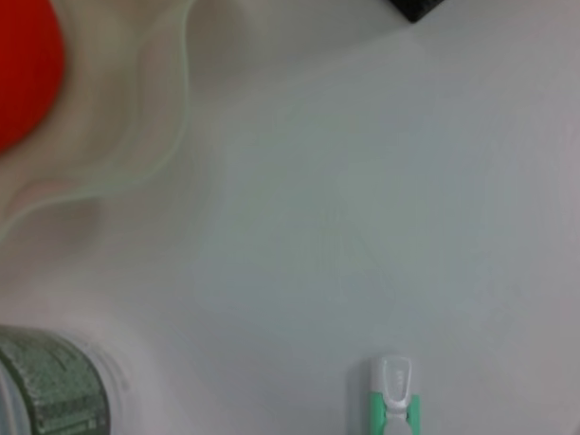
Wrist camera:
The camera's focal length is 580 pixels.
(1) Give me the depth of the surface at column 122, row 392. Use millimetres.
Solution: 186 millimetres
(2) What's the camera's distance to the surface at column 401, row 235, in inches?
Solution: 8.2 inches
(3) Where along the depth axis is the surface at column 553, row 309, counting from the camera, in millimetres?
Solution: 203 millimetres
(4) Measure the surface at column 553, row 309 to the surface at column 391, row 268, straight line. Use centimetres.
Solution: 5.7 centimetres
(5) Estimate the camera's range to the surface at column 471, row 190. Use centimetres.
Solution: 21.3 centimetres
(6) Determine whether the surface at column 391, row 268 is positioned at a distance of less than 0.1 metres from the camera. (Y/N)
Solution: N
